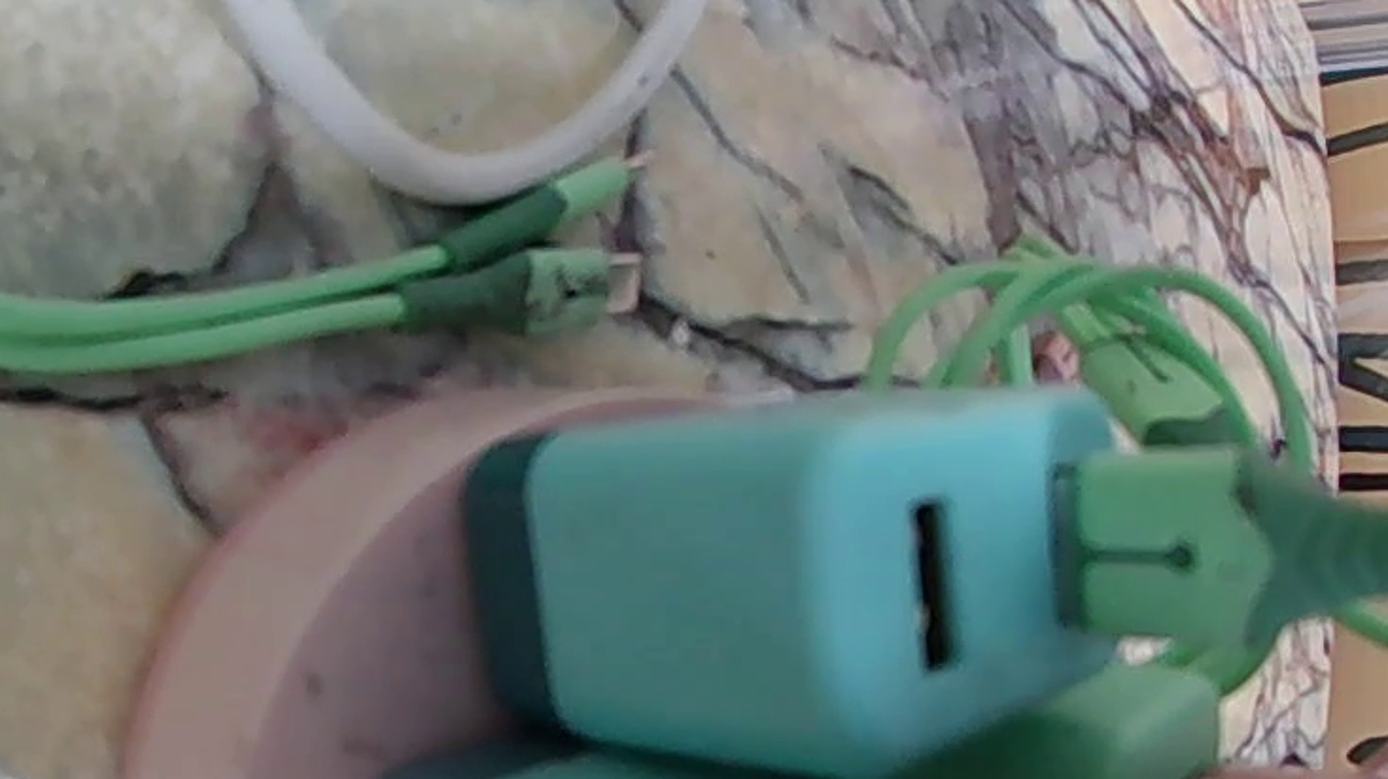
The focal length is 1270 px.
In camera coordinates, the dark teal plug at pixel (814, 588) has a depth of 0.08 m.
In camera coordinates, the round pink socket has a depth of 0.10 m.
In real life, the dark teal plug at pixel (814, 588) is about 0.05 m long.
The straight-line distance between the dark teal plug at pixel (814, 588) and the round pink socket at pixel (318, 657) is 0.04 m.
